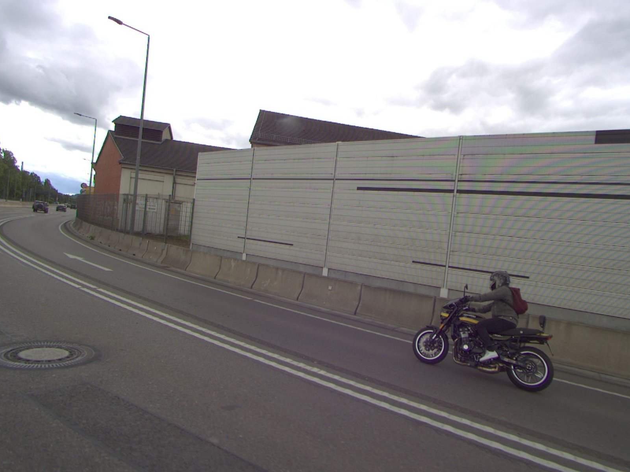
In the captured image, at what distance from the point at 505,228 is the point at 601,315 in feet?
9.08

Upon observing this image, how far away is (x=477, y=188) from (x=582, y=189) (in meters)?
2.32

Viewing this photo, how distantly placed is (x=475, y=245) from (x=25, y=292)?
10.0m

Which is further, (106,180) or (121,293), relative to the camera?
(106,180)

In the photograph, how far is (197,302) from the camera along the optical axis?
354 inches

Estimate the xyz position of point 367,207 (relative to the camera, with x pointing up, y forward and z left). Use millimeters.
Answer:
(834, 11994, -1639)

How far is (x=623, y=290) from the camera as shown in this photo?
27.4 feet

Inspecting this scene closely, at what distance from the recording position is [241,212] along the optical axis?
51.2 feet

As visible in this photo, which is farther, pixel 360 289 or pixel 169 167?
pixel 169 167

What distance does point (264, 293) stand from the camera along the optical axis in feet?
39.9

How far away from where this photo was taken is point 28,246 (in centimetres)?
1641

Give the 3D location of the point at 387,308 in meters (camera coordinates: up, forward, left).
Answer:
(-1.79, 9.89, -1.86)

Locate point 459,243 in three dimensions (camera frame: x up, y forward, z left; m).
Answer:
(-0.20, 10.27, -3.87)

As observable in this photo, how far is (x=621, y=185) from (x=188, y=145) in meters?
34.9

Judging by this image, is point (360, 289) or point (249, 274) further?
point (249, 274)

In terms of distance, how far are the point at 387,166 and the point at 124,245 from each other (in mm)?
15167

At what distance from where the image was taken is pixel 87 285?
29.9 feet

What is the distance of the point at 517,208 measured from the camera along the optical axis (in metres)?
9.56

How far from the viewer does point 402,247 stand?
11226 millimetres

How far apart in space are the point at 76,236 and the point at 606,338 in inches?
1115

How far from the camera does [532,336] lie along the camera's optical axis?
18.1ft

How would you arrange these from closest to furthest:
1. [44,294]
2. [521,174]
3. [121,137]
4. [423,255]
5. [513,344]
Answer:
[513,344] < [44,294] < [521,174] < [423,255] < [121,137]

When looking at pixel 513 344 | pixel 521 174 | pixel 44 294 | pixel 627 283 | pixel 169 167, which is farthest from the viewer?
pixel 169 167
